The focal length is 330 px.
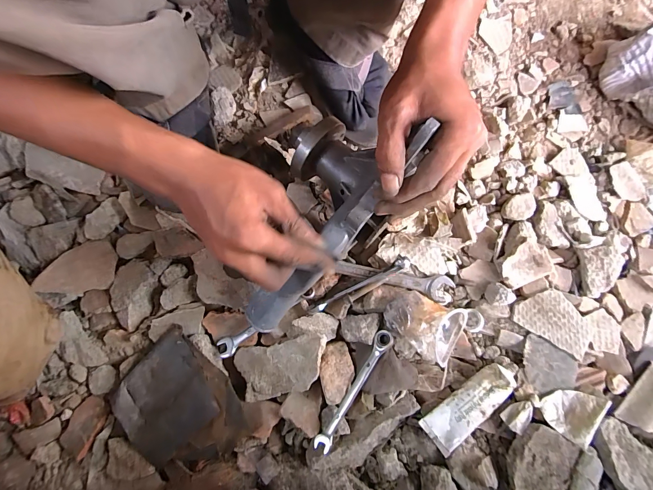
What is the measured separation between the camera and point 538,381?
0.382 metres

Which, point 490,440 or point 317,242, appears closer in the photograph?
point 317,242

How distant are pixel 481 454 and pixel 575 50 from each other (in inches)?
21.71

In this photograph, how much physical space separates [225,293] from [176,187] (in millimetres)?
184

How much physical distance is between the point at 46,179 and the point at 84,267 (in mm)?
127

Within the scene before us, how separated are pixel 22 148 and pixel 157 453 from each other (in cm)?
42.1

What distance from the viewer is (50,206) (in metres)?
0.433

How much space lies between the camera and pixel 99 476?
0.376 m

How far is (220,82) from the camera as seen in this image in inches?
19.08

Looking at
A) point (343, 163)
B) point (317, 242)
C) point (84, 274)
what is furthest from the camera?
point (84, 274)

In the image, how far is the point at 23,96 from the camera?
24.6 cm

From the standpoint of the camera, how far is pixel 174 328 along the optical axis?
415mm

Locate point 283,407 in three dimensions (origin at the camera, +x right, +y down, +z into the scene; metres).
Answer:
(-0.050, 0.192, 0.388)

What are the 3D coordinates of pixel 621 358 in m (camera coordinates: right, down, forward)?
(0.350, 0.135, 0.390)

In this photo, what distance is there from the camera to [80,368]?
1.343 feet

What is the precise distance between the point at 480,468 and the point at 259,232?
1.166ft

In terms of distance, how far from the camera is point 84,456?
15.10 inches

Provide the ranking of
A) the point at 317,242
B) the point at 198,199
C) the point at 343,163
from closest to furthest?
the point at 198,199, the point at 317,242, the point at 343,163

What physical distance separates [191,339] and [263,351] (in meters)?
0.092

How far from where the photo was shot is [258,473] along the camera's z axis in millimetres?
374

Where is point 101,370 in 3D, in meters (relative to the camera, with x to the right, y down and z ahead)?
(-0.284, 0.159, 0.414)

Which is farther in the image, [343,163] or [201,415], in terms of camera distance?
[201,415]

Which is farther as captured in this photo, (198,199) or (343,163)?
(343,163)
